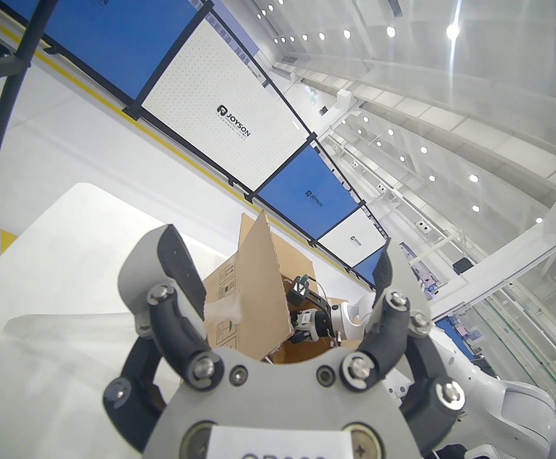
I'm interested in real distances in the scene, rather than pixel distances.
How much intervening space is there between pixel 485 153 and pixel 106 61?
9291mm

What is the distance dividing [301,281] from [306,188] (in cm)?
257.1

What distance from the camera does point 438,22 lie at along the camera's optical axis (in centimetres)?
525.5

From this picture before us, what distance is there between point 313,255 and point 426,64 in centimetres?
795.8

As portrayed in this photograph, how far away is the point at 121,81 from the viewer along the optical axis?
170.4 cm

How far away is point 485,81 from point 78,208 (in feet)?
29.533

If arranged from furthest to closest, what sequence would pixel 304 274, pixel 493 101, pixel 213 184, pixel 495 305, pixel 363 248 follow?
pixel 495 305 > pixel 493 101 > pixel 363 248 > pixel 213 184 > pixel 304 274

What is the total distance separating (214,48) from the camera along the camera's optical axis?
5.571ft

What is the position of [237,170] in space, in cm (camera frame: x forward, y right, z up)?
(250.9, -55.1, 72.6)

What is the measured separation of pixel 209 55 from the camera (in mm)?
1723

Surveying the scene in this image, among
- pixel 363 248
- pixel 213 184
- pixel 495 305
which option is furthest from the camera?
pixel 495 305

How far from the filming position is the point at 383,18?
21.262ft

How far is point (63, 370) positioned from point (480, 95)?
9333 mm

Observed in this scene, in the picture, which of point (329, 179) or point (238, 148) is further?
point (329, 179)

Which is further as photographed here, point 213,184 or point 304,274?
point 213,184

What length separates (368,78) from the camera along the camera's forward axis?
849.5 cm

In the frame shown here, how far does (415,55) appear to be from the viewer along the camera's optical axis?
21.592ft

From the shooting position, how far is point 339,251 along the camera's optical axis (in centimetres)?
399.2

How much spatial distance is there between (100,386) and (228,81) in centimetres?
228.9

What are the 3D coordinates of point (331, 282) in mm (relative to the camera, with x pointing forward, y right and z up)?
(3270, 763, -828)

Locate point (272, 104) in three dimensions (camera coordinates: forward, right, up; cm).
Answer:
(209.6, -10.8, 128.5)

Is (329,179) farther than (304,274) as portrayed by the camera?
Yes

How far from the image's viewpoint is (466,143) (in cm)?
662.1
